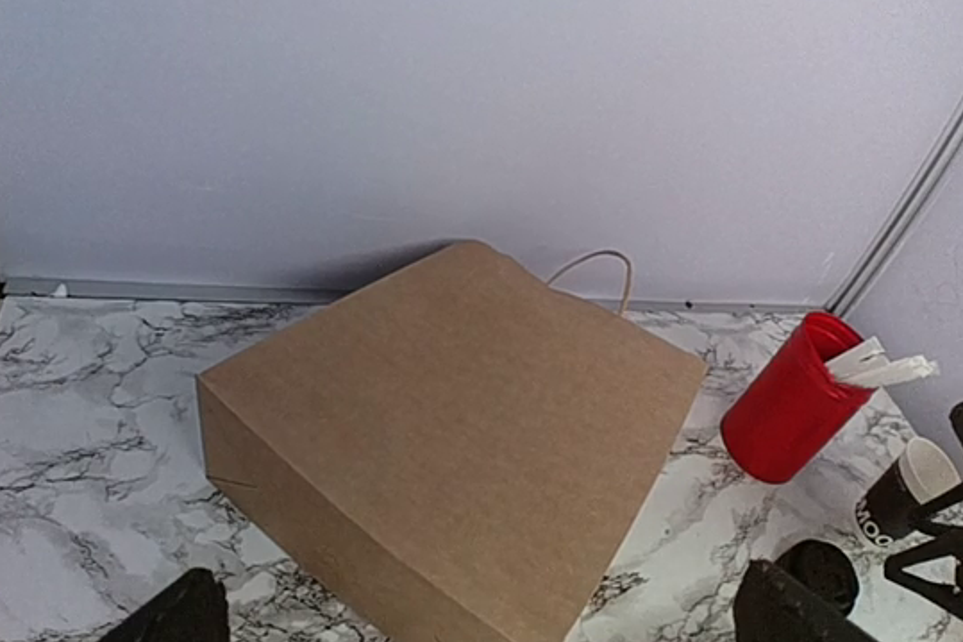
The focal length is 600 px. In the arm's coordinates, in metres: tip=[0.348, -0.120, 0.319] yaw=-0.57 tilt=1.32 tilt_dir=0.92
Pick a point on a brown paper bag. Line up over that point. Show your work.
Brown paper bag: pixel (445, 460)
Where the gripper would land: below the image
Error right in the image: about 0.040 m
Error up in the image: about 0.169 m
Image right, in the arm's axes = (cos(yaw), sin(yaw)) = (cos(-0.57), sin(-0.57)) = (0.842, -0.540)
Image up, in the arm's axes = (-sin(yaw), cos(yaw)) = (0.540, 0.842)
Move = error right * image right + error up * image up = 0.040 * (0.842, -0.540) + 0.169 * (0.540, 0.842) = (0.125, 0.121) m
Target = tip + move = (0.348, -0.120) + (0.125, 0.121) = (0.473, 0.001) m
Length of the move = sqrt(0.125^2 + 0.121^2) = 0.174 m
Lined up already (within 0.02 m)? 0.174 >= 0.02, so no
